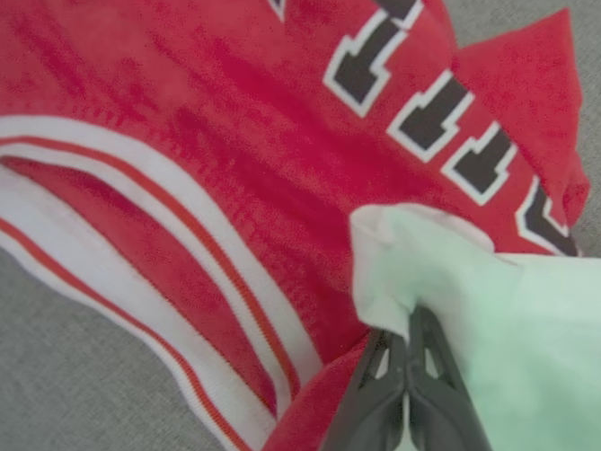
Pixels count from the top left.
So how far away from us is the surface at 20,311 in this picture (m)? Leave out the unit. 0.167
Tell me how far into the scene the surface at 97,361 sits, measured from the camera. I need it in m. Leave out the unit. 0.164
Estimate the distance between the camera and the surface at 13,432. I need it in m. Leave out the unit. 0.165
